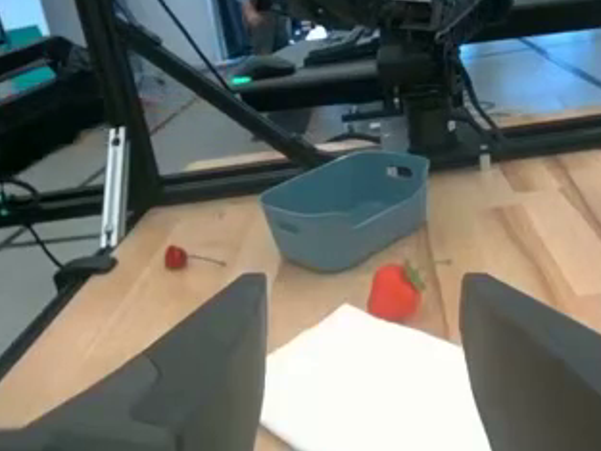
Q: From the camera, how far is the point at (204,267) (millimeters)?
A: The distance between the lens and the point at (204,267) is 603 mm.
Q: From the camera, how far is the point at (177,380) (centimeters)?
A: The depth of the point at (177,380) is 6.9 cm.
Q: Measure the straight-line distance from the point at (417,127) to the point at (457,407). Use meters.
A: The straight-line distance between the point at (417,127) and the point at (457,407) is 0.439 m.
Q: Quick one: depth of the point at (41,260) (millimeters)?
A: The z-distance from the camera to the point at (41,260) is 764 mm.
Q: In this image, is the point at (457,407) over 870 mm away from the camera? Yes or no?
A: no
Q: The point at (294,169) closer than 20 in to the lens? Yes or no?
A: no
